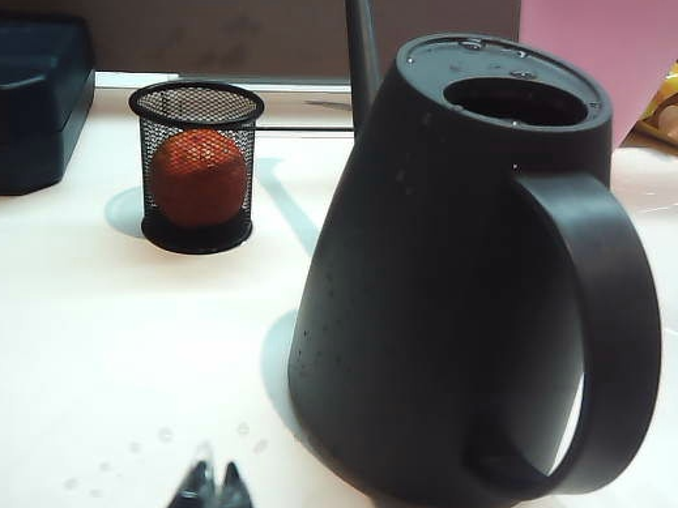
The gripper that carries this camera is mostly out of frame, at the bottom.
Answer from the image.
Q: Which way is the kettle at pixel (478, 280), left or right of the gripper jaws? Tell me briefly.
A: My answer: right.
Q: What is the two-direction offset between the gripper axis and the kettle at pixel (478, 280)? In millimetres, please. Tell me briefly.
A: Go 79 mm to the right and 29 mm down.
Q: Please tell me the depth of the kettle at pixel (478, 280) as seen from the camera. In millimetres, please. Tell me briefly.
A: 203 mm, roughly.
